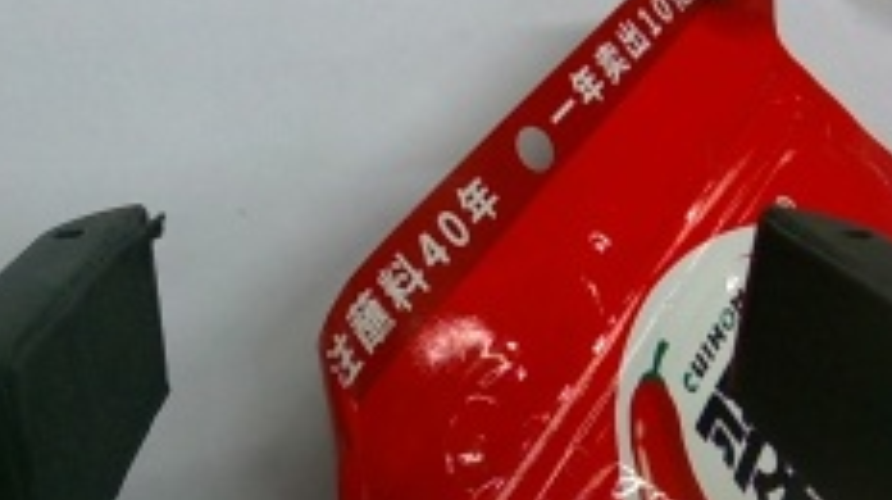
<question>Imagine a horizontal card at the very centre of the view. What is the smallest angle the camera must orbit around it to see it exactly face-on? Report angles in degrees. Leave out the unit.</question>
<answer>36</answer>
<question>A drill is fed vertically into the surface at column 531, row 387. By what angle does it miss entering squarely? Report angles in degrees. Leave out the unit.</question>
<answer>14</answer>
